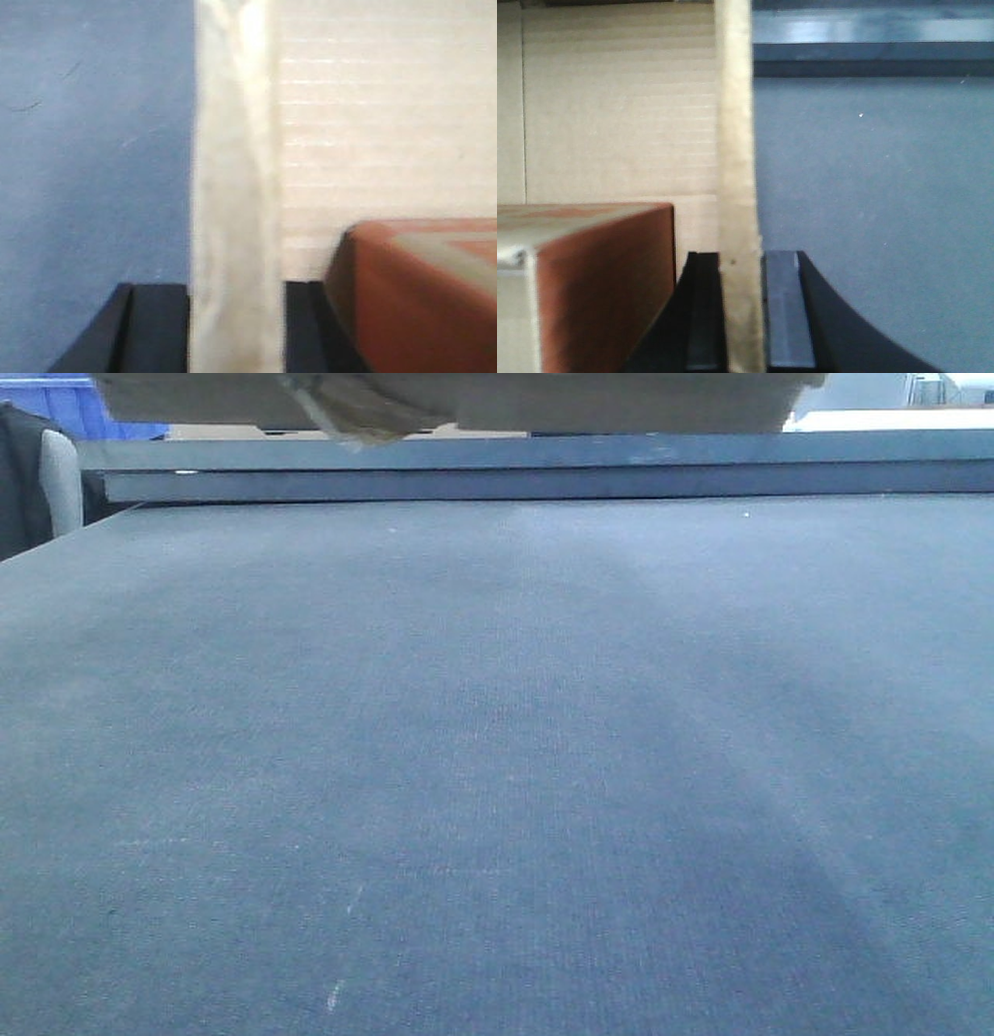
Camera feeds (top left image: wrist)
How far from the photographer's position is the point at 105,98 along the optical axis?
65.5 cm

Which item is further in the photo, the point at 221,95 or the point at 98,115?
the point at 98,115

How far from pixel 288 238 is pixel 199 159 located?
16.8 cm

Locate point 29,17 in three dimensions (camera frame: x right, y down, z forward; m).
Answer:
(-0.248, -0.191, 0.718)

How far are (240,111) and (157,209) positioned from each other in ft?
1.692

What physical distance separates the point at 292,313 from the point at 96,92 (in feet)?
1.947

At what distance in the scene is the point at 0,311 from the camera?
0.503 metres

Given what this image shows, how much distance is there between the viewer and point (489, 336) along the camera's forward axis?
0.457ft

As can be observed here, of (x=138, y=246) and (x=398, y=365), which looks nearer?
(x=398, y=365)

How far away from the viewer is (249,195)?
7.3 cm

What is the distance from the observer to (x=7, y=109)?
630 mm

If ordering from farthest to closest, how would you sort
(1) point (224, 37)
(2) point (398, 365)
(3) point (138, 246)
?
(3) point (138, 246), (2) point (398, 365), (1) point (224, 37)

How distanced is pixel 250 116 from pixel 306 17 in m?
0.177

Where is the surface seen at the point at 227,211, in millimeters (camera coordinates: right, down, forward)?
(-2, 3, 73)

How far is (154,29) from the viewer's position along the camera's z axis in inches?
29.20

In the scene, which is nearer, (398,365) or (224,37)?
(224,37)

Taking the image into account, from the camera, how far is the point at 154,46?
72.2 cm

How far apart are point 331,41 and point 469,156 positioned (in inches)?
2.75

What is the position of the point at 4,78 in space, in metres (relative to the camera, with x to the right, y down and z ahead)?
(-0.252, -0.112, 0.656)

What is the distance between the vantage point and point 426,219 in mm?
248

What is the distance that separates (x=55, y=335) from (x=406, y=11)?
0.366m

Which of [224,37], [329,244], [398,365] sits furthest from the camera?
[329,244]

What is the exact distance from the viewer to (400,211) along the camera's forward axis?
0.808ft
